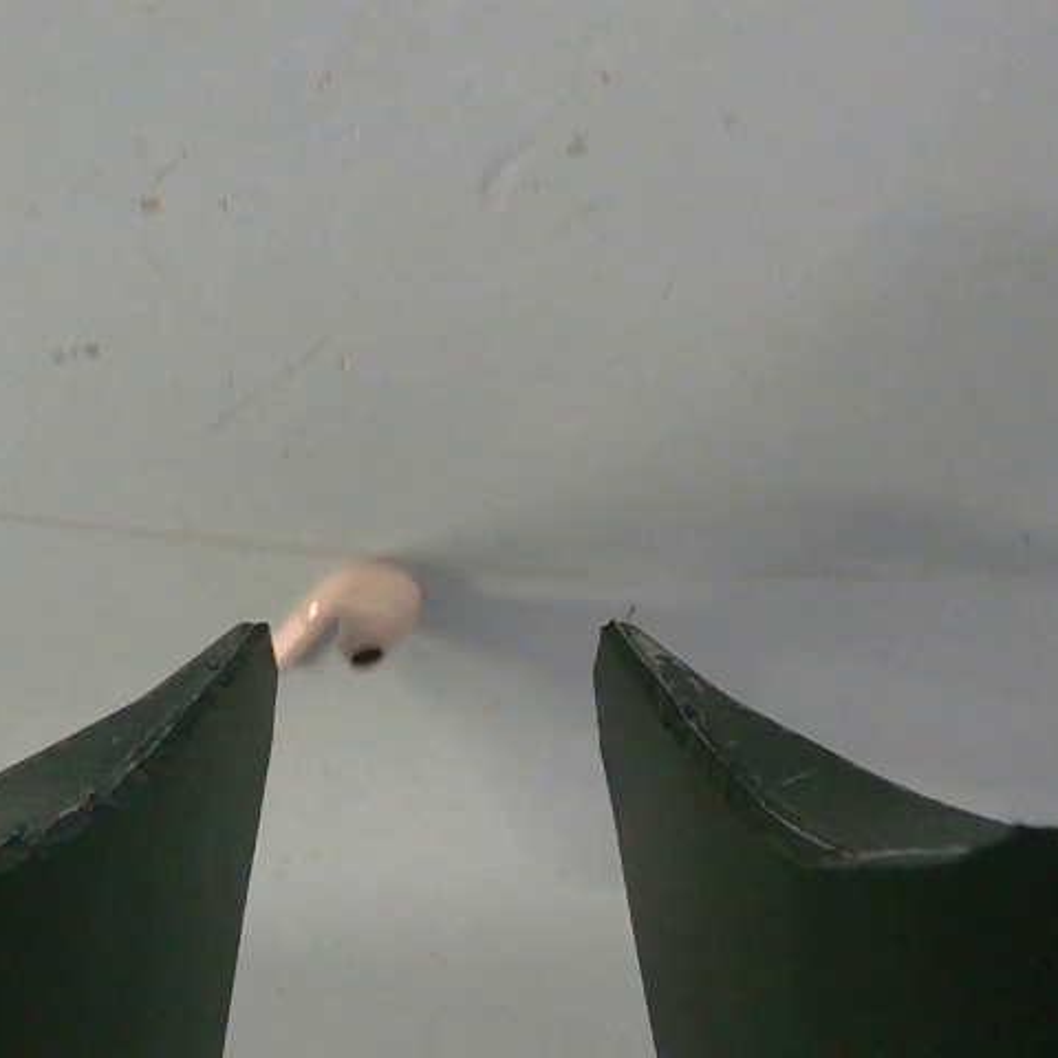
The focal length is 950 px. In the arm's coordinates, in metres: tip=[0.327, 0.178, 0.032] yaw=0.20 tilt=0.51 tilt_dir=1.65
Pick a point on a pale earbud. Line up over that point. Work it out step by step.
Pale earbud: pixel (369, 596)
Spot straight below the gripper: (427, 590)
Offset right in the picture ≈ -0.010 m
Offset up in the picture ≈ 0.000 m
Picture right, in the arm's axes = (cos(yaw), sin(yaw)) = (cos(0.20), sin(0.20)) = (0.980, 0.199)
Picture up, in the arm's axes = (-sin(yaw), cos(yaw)) = (-0.199, 0.980)
Move = offset right * picture right + offset up * picture up = -0.010 * (0.980, 0.199) + 0.000 * (-0.199, 0.980) = (-0.010, -0.002) m
New position = tip + move = (0.327, 0.178) + (-0.010, -0.002) = (0.317, 0.176) m
Length of the move = sqrt((-0.010)^2 + (-0.002)^2) = 0.010 m
Lined up already (within 0.02 m)? 0.010 < 0.02, so yes
